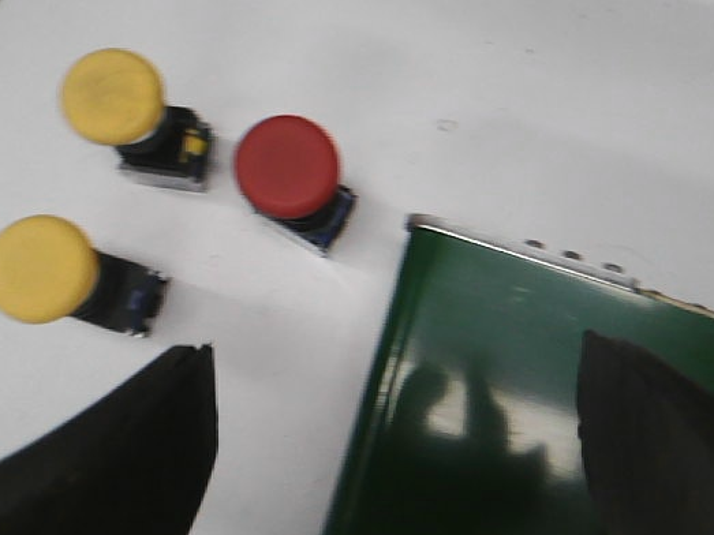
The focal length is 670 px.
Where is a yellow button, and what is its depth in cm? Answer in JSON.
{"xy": [43, 261], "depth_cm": 23.3}
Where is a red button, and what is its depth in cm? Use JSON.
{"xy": [286, 157], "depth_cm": 23.9}
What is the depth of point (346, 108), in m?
0.325
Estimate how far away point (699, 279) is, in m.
0.301
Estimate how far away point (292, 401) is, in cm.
29.3
